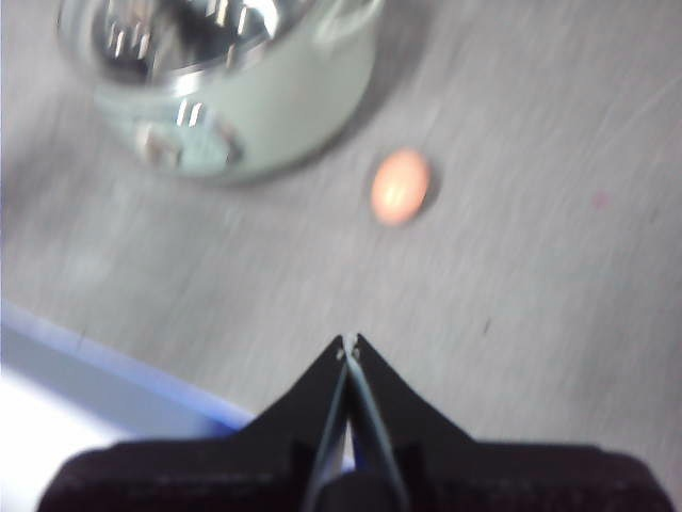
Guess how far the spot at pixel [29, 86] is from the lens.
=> 587 millimeters
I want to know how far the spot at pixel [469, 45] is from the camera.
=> 456 millimeters
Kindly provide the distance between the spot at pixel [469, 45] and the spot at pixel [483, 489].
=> 471 millimeters
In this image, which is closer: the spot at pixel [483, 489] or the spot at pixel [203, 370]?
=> The spot at pixel [483, 489]
